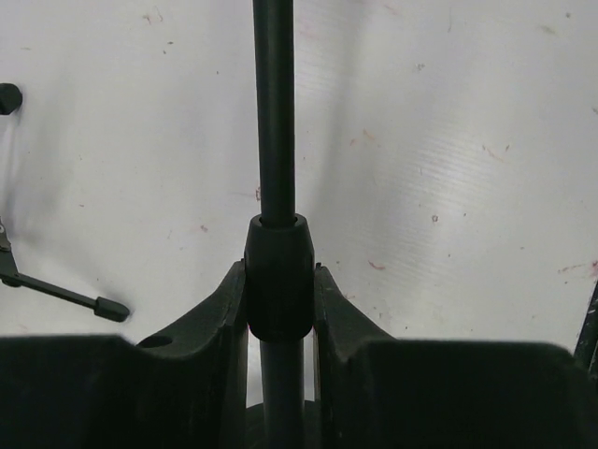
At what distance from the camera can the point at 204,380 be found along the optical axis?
65mm

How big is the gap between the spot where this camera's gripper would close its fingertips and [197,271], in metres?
0.12

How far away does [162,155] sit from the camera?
257 mm

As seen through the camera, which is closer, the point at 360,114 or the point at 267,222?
the point at 267,222

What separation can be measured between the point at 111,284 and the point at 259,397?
0.13 m

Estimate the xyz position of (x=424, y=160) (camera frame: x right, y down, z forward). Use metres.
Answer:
(0.085, -0.047, 0.253)

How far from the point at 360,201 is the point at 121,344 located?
0.728 ft

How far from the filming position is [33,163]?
0.26 m

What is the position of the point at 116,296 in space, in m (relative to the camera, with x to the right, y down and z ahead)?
(-0.129, 0.047, 0.253)

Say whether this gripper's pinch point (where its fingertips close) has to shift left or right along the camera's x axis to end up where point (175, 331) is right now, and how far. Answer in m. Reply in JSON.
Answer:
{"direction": "left", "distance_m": 0.022}

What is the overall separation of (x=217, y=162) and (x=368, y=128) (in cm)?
10.8

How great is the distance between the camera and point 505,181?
0.25 meters

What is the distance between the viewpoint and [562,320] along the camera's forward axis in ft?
0.80

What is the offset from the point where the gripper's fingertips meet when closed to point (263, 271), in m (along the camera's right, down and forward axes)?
(-0.006, -0.005, -0.030)

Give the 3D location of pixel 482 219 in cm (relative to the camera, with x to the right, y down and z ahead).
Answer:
(12.4, -0.7, 24.9)

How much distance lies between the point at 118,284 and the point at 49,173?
0.10 m

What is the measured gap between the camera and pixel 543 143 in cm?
25.1

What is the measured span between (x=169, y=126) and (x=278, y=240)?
0.599ft

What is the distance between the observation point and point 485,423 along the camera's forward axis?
0.099ft

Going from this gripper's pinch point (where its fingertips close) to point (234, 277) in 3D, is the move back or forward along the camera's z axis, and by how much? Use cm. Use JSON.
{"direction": "back", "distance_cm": 2.3}

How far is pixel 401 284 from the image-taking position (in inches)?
9.78

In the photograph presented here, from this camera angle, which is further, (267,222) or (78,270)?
(78,270)

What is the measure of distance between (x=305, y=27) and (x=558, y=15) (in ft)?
0.59

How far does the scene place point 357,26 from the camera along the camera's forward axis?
0.849 feet
